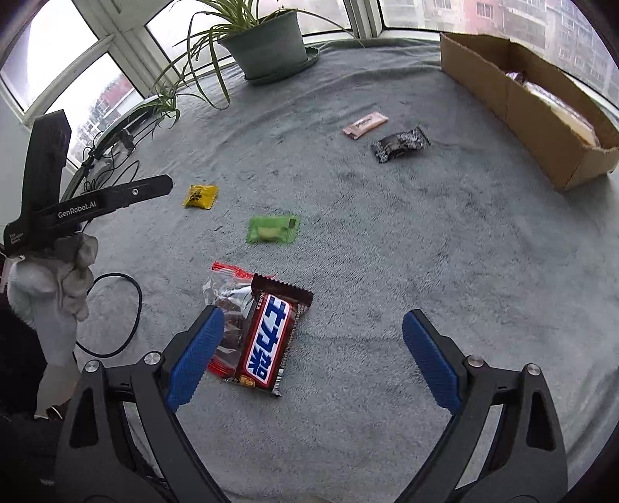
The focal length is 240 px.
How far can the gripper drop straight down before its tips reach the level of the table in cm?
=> 2.2
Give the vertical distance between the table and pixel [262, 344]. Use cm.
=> 2.2
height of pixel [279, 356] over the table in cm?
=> 1.5
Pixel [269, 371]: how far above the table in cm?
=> 1.8
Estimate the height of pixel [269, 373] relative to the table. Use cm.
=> 1.8
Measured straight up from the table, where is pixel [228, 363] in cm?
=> 1.5
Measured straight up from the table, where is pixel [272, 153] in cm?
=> 0.0
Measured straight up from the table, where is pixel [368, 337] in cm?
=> 0.0
